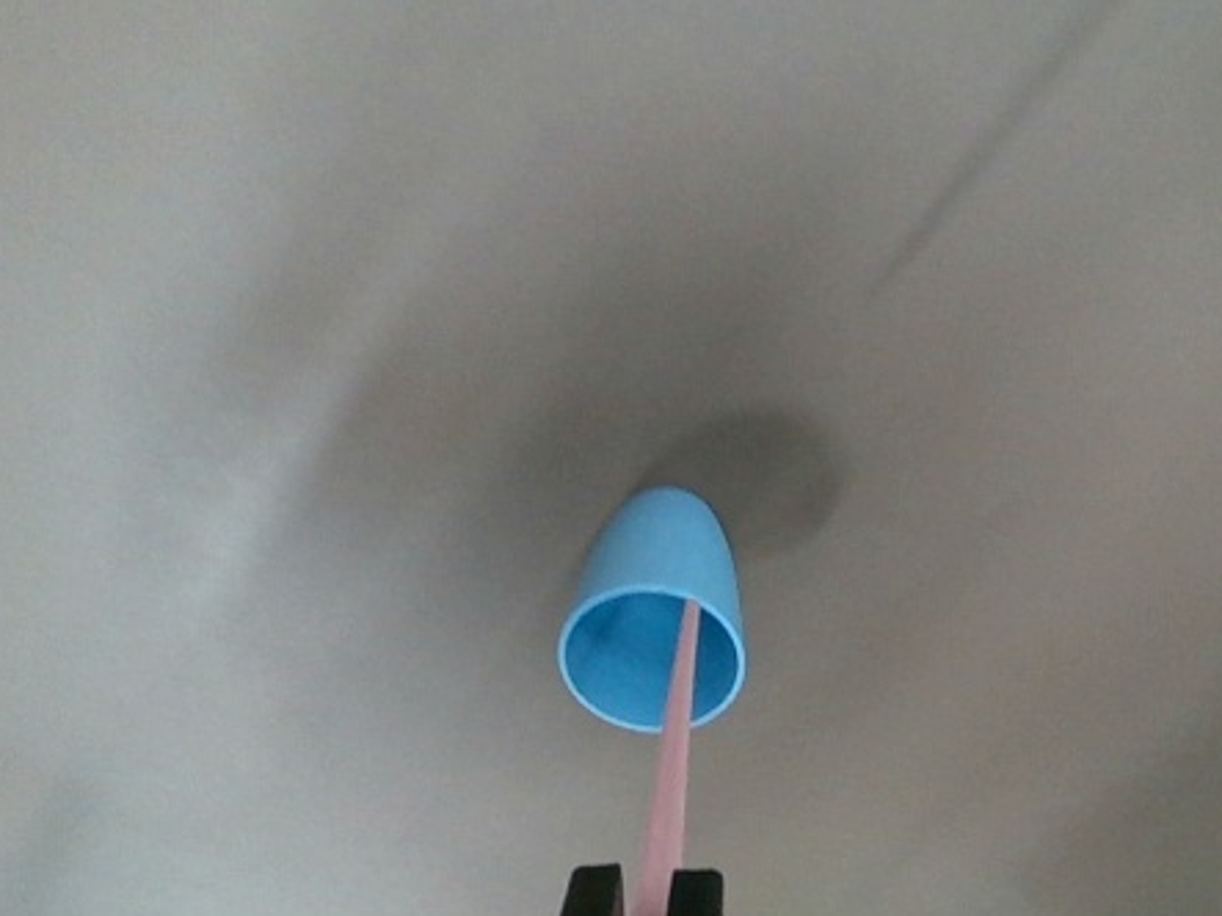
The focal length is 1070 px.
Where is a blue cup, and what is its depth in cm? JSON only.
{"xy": [660, 555], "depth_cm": 44.4}
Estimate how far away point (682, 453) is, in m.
0.512
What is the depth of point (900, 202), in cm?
44.9
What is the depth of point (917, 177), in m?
0.443
